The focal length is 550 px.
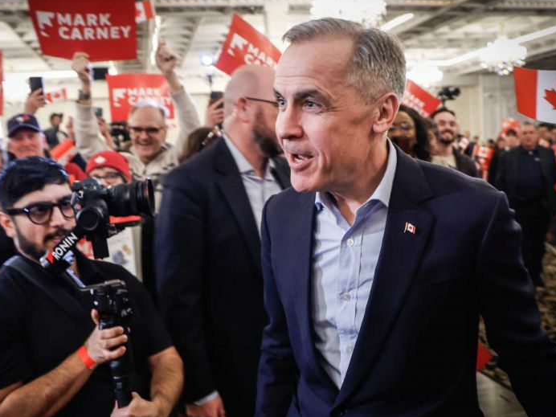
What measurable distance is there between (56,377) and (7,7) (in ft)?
28.8

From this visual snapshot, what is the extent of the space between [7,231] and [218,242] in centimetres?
80

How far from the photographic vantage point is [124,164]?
3486mm

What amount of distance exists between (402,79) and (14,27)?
11113mm

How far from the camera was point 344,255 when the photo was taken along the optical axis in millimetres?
1369

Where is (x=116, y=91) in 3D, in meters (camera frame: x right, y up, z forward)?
(-2.00, 1.44, 6.76)

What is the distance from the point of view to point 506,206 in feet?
4.21

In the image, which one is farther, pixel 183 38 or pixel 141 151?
pixel 183 38

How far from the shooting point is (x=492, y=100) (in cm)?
2065

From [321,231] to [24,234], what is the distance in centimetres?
100

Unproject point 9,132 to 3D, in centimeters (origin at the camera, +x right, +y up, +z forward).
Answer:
(-176, 50, 354)

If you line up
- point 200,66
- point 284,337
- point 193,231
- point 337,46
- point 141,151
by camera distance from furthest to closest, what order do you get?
point 200,66 > point 141,151 > point 193,231 > point 284,337 > point 337,46

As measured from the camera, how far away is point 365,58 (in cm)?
130

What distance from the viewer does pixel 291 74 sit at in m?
1.31

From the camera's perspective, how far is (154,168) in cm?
432

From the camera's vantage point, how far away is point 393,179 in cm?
138

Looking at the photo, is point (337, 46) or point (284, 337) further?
point (284, 337)

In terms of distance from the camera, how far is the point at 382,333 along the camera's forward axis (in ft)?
4.09

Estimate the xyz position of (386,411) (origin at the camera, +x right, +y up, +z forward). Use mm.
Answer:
(248, -466, 1272)

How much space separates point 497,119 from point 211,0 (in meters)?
13.9

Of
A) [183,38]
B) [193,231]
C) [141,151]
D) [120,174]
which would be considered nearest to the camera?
[193,231]

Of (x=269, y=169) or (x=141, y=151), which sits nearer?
(x=269, y=169)

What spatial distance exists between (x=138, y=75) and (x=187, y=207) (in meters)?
5.19
